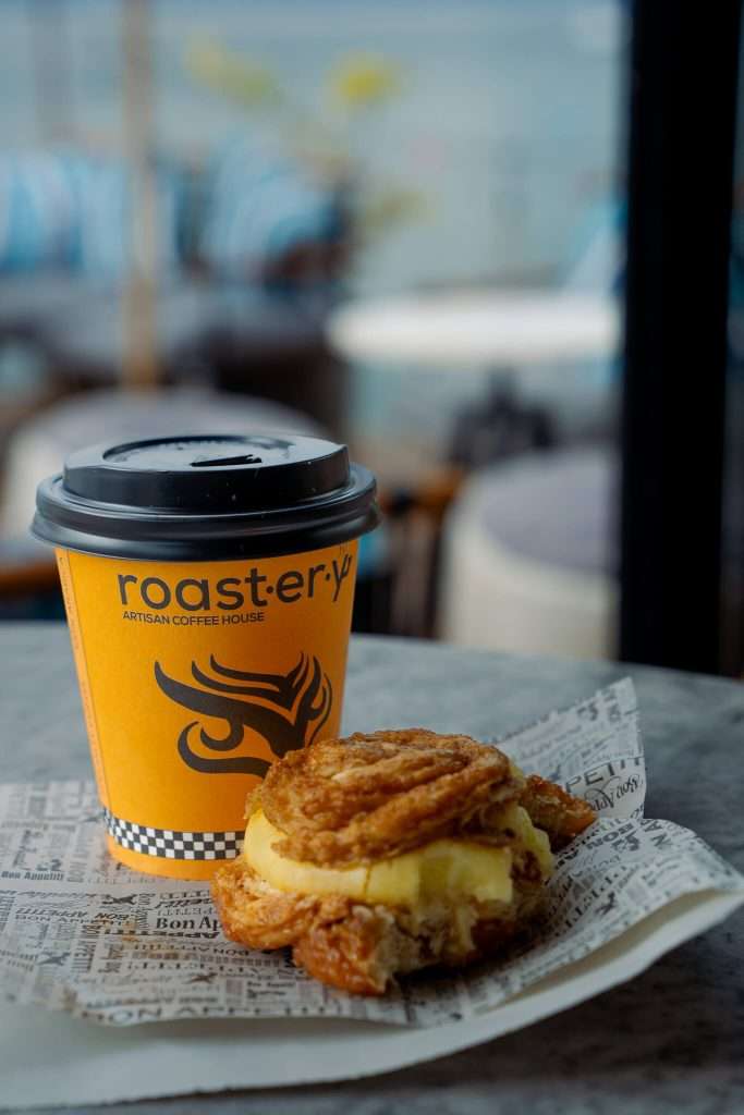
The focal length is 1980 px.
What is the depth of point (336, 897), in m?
0.47
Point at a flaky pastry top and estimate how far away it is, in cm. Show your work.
Location: (383, 795)
Edge pixels: (247, 810), (522, 777)
Apparent span = sqrt((522 - 247)**2 + (810 - 777)**2) = 277 px
Real span ~ 6.7 cm
Distance = focal length * real span / apparent span = 1980 * 6.7 / 277 = 47.9 cm
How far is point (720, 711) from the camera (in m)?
0.66
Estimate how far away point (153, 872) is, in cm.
55.4
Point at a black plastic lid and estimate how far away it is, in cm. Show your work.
Location: (205, 498)
Edge pixels: (38, 504), (373, 491)
Apparent span = sqrt((373 - 38)**2 + (504 - 491)**2) = 335 px
Real span ~ 8.9 cm
Distance = focal length * real span / apparent span = 1980 * 8.9 / 335 = 52.6 cm
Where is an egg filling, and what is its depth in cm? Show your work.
Location: (409, 868)
Edge pixels: (254, 870), (551, 864)
Apparent span = sqrt((551 - 254)**2 + (870 - 864)**2) = 297 px
Real span ~ 7.1 cm
Distance = focal length * real span / apparent span = 1980 * 7.1 / 297 = 47.3 cm
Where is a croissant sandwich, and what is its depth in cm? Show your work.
Location: (392, 856)
Edge pixels: (216, 893), (594, 813)
Apparent span = sqrt((594 - 216)**2 + (893 - 813)**2) = 386 px
Real span ~ 9.3 cm
Distance = focal length * real span / apparent span = 1980 * 9.3 / 386 = 47.7 cm
